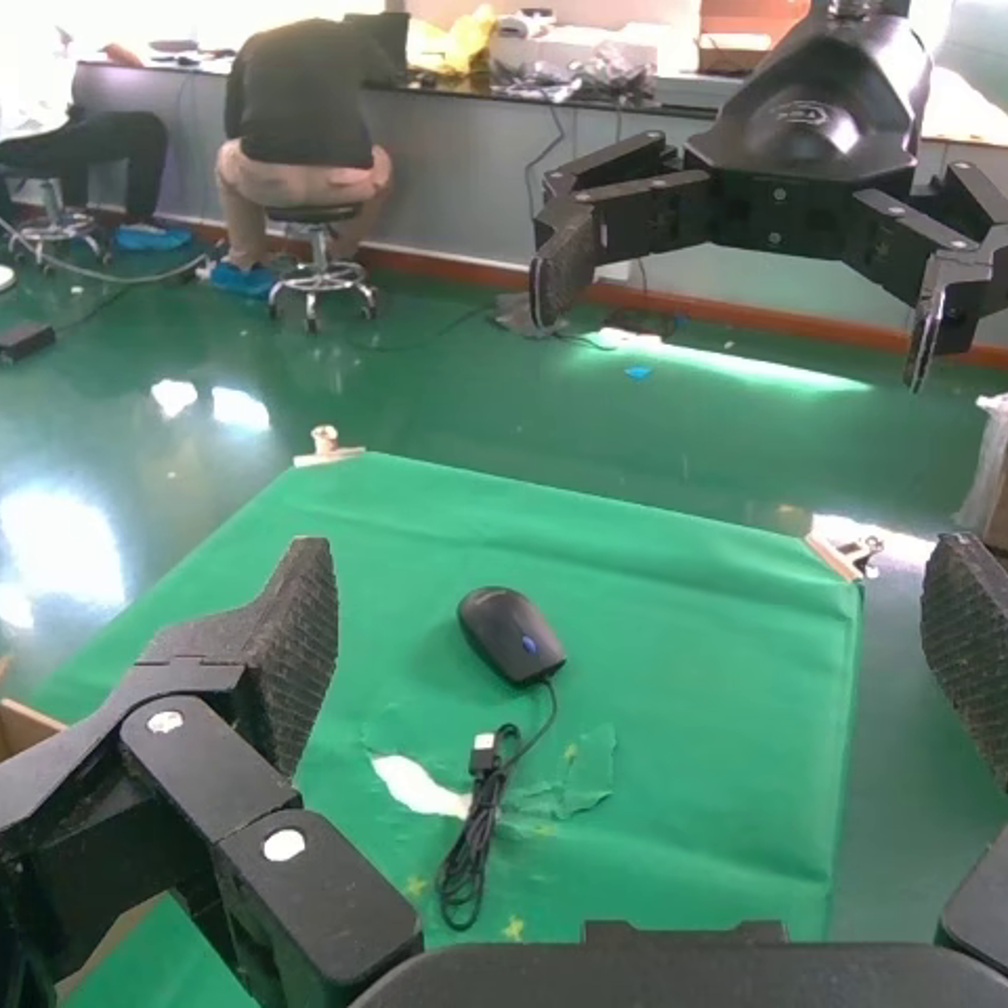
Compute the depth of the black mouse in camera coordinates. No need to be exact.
29 inches from the camera.
